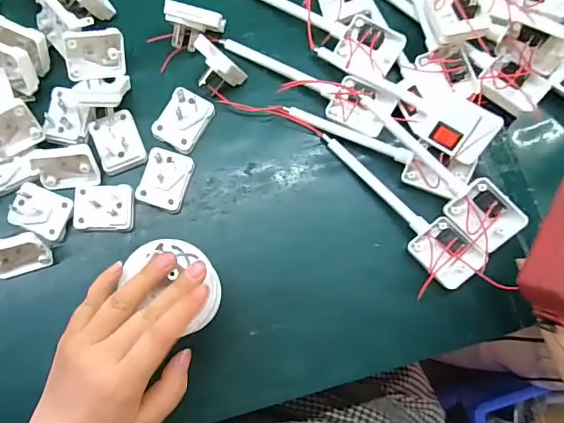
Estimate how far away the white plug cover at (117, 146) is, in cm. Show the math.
Edges: (106, 115), (128, 170)
Physical size ≈ 4.9 cm
Size in the image = √((128 − 106)² + (170 − 115)²) = 59 px
Focal length ≈ 460 px
Depth = focal length × physical size ÷ size in the image = 460 × 4.9 ÷ 59 = 38.2 cm
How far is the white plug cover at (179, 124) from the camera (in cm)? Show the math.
Edges: (198, 95), (168, 144)
Physical size ≈ 4.8 cm
Size in the image = √((198 − 168)² + (144 − 95)²) = 57 px
Depth = focal length × physical size ÷ size in the image = 460 × 4.8 ÷ 57 = 38.7 cm
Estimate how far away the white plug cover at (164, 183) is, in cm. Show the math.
Edges: (174, 151), (154, 207)
Physical size ≈ 4.8 cm
Size in the image = √((174 − 154)² + (207 − 151)²) = 59 px
Depth = focal length × physical size ÷ size in the image = 460 × 4.8 ÷ 59 = 37.4 cm
